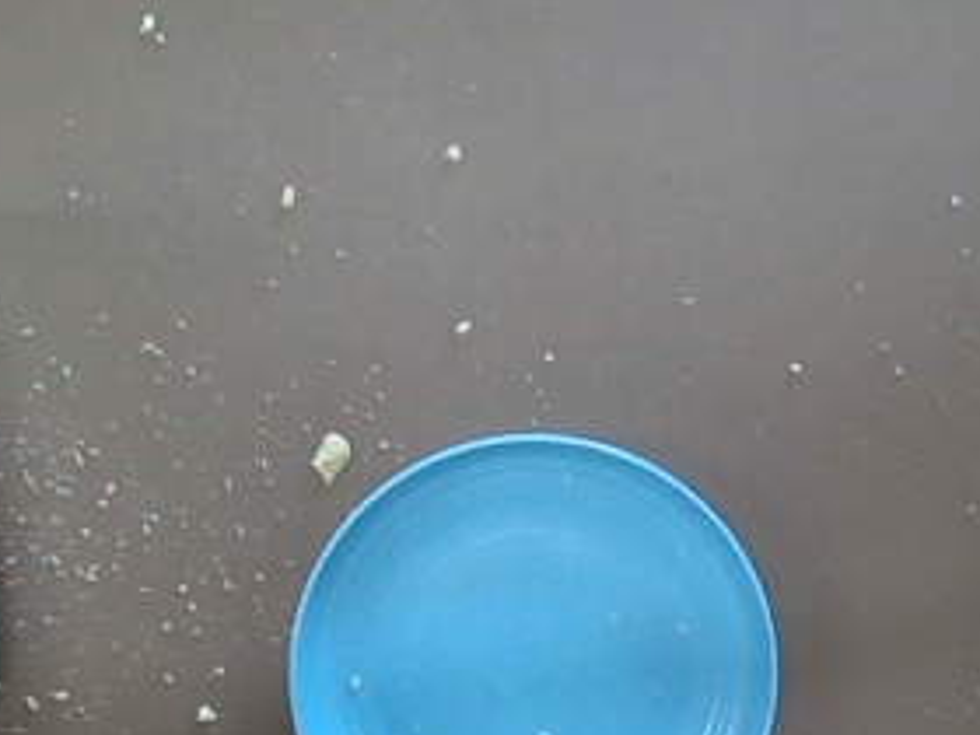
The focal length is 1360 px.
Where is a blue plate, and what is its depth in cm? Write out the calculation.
Location: (530, 670)
Endpoints: (292, 673), (775, 673)
Apparent size = 775 - 292 = 483 px
Physical size ≈ 19.7 cm
Distance from the camera = focal length · physical size / apparent size = 1360 · 19.7 / 483 = 55.5 cm
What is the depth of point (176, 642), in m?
0.573
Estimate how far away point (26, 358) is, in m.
0.555
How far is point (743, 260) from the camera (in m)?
0.552
